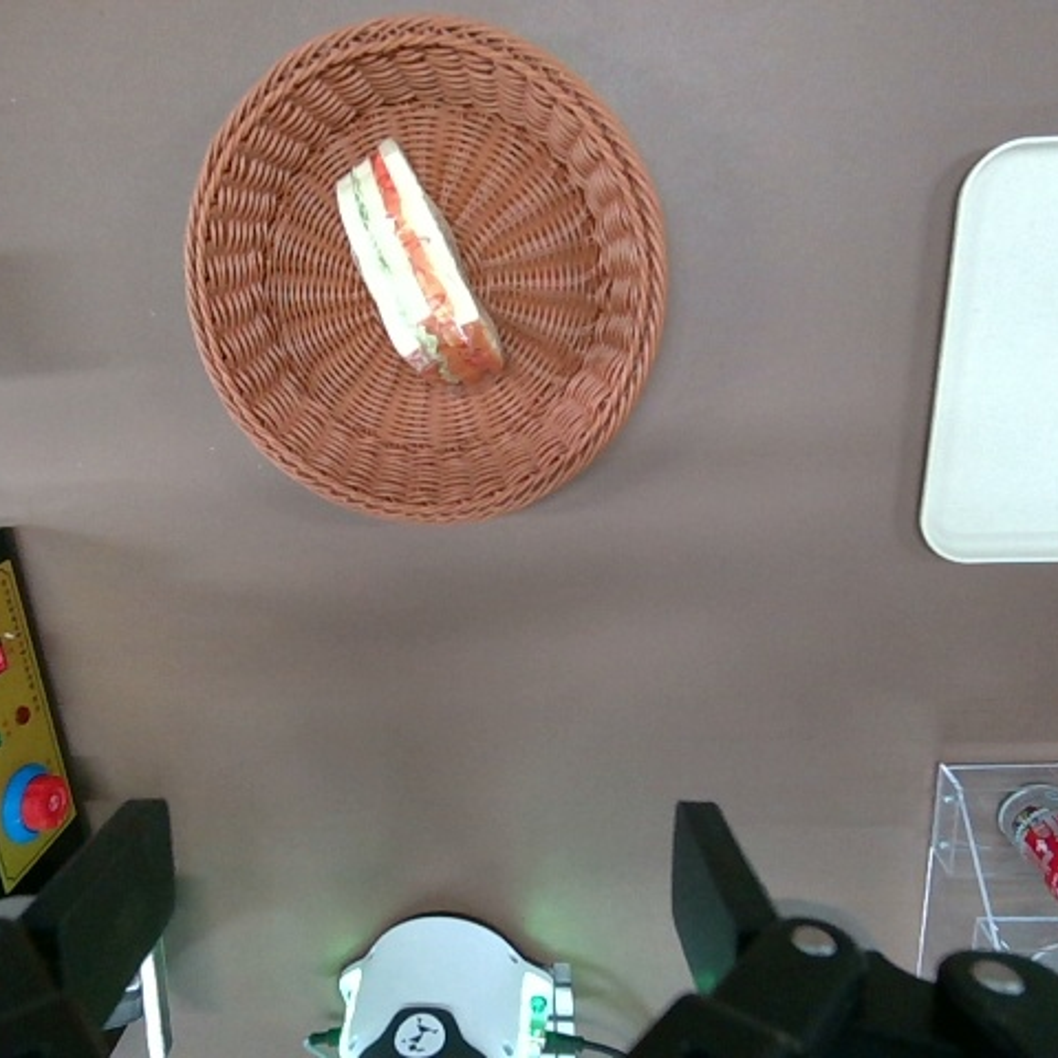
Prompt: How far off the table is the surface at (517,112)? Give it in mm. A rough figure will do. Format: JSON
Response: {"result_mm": 17}

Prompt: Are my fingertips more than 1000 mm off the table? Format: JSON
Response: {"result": false}

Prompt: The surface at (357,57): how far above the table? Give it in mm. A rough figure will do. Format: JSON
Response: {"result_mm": 38}

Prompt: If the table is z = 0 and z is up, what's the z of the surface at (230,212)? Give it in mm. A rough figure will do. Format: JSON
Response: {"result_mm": 34}

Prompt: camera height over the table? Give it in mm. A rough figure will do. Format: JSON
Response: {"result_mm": 580}

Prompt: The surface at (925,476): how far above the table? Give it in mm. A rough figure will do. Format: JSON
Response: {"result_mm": 0}

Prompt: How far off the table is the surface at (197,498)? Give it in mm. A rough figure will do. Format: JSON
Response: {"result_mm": 0}

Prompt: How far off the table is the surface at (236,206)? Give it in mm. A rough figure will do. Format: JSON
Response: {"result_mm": 30}

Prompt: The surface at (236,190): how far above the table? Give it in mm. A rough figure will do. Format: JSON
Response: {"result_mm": 33}

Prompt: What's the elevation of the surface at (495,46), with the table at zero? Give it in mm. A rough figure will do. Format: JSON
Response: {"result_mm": 49}

